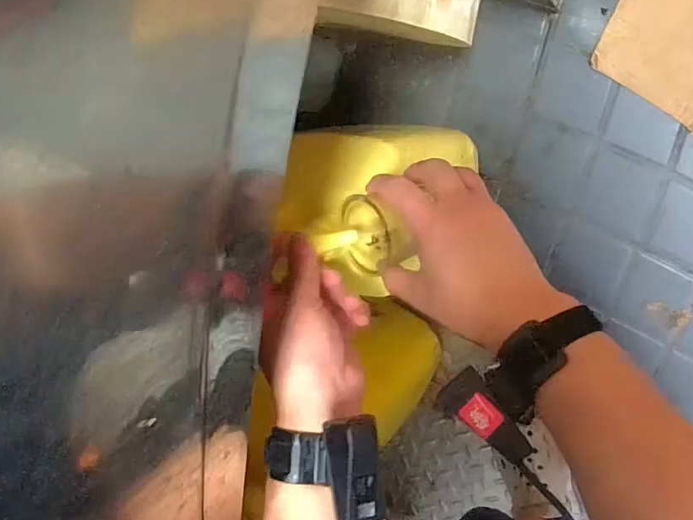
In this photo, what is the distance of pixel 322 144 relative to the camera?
47.4 cm

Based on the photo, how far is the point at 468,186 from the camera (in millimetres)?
361

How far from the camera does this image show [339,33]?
709 mm

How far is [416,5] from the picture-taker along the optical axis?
1.334ft

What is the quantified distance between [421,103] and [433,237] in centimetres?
39.9

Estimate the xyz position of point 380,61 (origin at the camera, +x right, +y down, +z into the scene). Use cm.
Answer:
(4.6, -27.9, 68.6)

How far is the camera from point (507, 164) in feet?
2.082

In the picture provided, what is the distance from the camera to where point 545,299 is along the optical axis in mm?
317

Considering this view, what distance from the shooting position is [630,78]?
0.525 meters

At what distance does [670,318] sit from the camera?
0.565 metres

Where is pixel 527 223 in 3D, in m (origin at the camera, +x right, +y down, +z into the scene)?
(0.235, -0.051, 0.647)

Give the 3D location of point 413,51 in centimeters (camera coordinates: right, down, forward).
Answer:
(8.8, -28.6, 66.2)

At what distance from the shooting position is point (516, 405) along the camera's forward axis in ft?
0.980
